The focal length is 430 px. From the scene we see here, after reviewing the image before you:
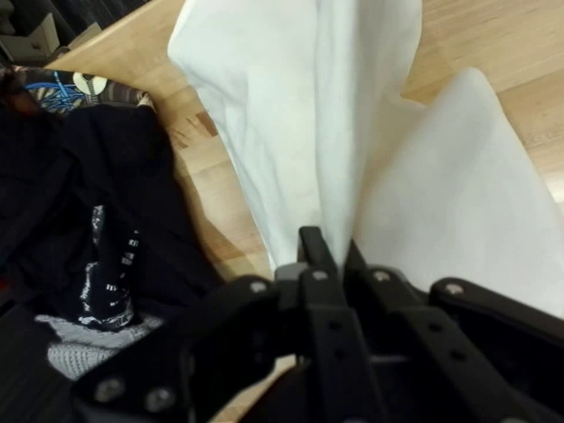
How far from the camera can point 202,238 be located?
46.6 centimetres

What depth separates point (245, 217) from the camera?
0.442 metres

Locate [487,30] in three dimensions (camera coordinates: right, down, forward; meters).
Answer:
(0.151, -0.134, 0.331)

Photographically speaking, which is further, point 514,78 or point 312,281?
point 514,78

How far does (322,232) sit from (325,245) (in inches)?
0.55

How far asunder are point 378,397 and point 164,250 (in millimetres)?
401

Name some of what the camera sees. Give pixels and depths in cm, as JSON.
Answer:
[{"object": "garment", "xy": [96, 187], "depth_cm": 43.5}]

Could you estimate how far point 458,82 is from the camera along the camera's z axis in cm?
33.8

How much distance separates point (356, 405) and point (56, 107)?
17.58 inches

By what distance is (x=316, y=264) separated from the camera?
0.452 ft

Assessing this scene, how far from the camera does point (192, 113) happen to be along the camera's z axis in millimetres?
404

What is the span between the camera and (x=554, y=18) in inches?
12.60

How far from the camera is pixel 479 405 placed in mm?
75

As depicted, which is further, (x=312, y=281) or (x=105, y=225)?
(x=105, y=225)

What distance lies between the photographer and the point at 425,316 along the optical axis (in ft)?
0.337

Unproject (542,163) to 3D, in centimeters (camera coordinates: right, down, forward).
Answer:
(20.8, -3.8, 36.3)

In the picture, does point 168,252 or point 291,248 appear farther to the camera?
point 168,252

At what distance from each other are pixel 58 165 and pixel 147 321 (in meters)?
0.214
